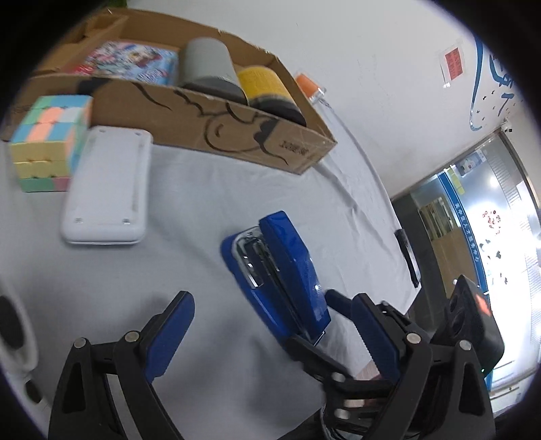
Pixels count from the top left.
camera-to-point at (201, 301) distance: 15.4 centimeters.
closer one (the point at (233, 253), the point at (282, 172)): The point at (233, 253).
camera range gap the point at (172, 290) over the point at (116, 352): 9.4 centimeters.
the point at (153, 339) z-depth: 6.4 centimeters.
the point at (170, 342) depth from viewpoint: 7.7 centimeters.
